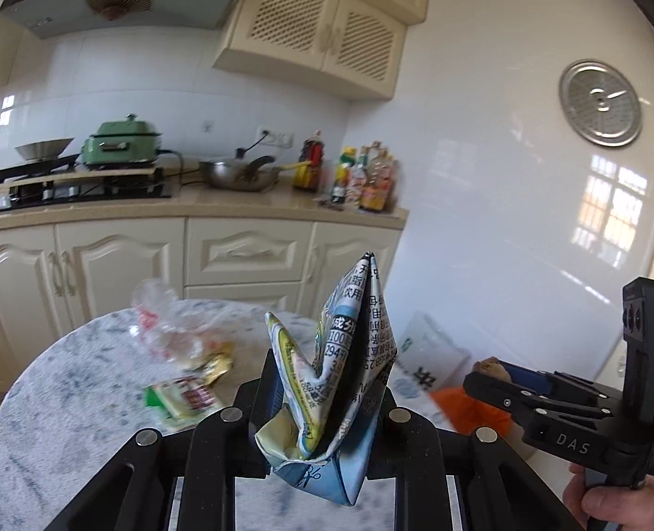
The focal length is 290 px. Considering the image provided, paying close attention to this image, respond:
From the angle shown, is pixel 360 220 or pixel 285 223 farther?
pixel 360 220

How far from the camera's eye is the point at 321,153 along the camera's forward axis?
1229 mm

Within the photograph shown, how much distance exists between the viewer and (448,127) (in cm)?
92.7

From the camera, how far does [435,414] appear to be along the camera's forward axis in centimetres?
32.5

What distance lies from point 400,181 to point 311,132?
0.54m

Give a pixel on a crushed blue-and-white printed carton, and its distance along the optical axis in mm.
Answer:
(335, 370), 73 mm

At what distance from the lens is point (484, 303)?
84.3cm

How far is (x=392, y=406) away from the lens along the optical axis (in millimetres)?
82

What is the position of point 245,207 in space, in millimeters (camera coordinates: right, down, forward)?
(-230, -168, 795)

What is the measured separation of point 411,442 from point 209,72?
55.39 inches

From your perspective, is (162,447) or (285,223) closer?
(162,447)

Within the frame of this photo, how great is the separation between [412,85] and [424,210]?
57.5 cm

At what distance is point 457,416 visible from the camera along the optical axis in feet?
2.34

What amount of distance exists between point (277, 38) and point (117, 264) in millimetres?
943

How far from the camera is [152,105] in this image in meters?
0.93

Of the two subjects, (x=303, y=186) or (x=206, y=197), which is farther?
(x=303, y=186)

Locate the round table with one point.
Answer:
(56, 408)

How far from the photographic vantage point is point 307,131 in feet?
4.43

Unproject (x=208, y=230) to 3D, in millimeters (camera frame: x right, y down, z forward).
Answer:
(-334, -104, 767)
